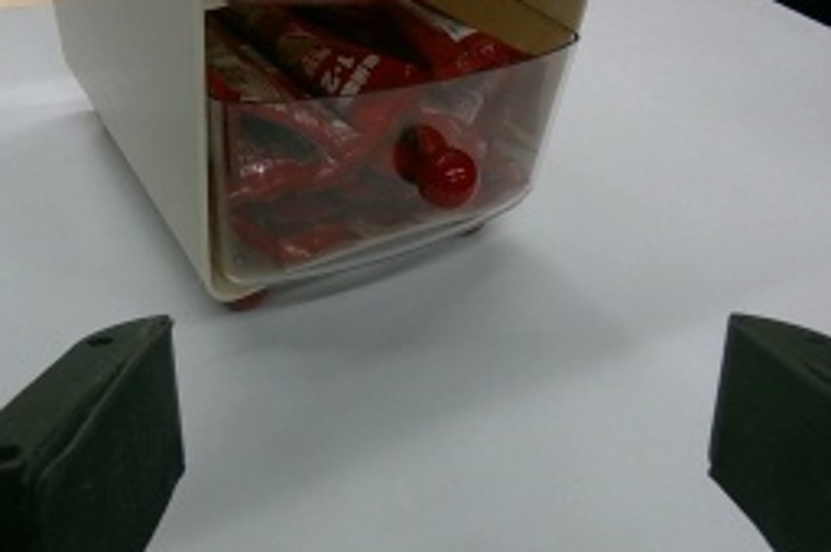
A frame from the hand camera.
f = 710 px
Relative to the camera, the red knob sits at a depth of 0.194 m.
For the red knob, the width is 0.014 m.
